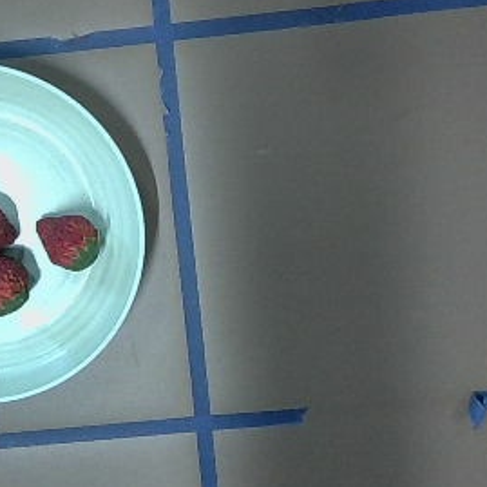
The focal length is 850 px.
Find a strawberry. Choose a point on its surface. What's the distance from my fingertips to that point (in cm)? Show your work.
Where the fingertips would meet: pixel (242, 366), depth ≈ 15.9 cm
Strawberry: pixel (71, 241), depth ≈ 46.7 cm
Ahead = object depth - fingertip depth = 46.7 - 15.9 = 30.8 cm
Right of the fingertips ≈ -7.2 cm
Down from the fingertips ≈ 0.6 cm
Distance = √(ahead² + right² + down²) = √(30.8² + (-7.2)² + 0.6²) = 31.6 cm
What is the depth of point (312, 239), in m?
0.494
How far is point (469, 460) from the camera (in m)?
0.513
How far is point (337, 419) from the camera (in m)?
0.511
